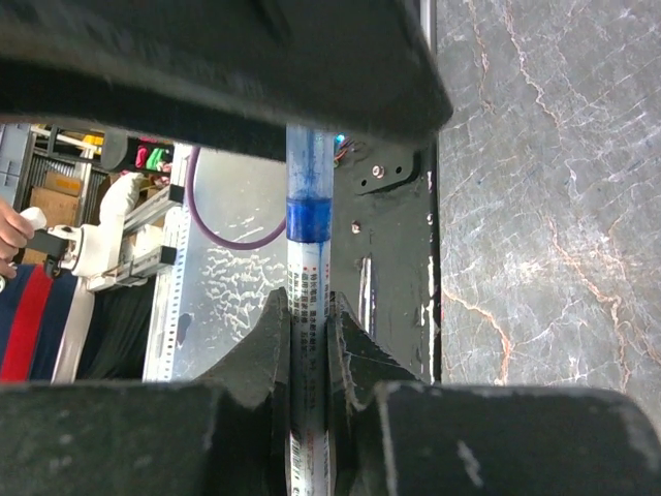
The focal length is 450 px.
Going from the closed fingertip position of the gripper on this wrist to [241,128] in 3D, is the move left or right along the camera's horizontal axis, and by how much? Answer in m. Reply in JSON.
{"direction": "left", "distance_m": 0.018}

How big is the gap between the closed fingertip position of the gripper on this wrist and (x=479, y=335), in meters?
0.185

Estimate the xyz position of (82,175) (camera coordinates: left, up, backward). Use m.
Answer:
(1.888, 0.554, -3.325)

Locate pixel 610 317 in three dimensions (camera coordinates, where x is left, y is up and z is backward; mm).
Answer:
(-150, -37, -241)

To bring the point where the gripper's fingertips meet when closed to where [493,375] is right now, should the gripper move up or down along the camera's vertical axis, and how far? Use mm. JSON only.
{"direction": "down", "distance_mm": 63}

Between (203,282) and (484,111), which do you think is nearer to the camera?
(484,111)

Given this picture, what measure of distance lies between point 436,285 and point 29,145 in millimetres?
3469

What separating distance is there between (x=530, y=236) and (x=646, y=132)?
81mm

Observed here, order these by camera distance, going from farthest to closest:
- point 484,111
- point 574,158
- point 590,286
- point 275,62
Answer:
point 484,111 → point 574,158 → point 590,286 → point 275,62

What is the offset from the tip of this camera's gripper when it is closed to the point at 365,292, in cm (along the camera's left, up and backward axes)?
(-3.5, -2.1, -23.0)

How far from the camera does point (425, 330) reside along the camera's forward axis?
1.082 ft

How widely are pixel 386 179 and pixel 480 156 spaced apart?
8.3 centimetres

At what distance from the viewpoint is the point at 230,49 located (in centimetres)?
6.2

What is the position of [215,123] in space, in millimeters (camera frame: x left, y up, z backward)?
(28, 31, -109)

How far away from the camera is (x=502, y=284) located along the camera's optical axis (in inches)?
11.46

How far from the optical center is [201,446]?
3.1cm

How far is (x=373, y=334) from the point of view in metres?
0.366

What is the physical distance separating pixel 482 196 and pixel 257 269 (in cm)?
28.8

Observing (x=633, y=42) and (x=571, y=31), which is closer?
(x=633, y=42)

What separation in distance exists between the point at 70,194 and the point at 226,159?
3.157m

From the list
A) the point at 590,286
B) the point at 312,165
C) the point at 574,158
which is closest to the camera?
the point at 312,165

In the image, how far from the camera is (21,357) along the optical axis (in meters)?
0.852

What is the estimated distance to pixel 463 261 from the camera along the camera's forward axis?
318 millimetres

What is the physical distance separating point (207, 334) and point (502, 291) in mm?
414

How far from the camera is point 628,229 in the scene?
0.243m

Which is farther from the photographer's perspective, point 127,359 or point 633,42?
point 127,359

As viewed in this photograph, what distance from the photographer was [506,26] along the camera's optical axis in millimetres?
328
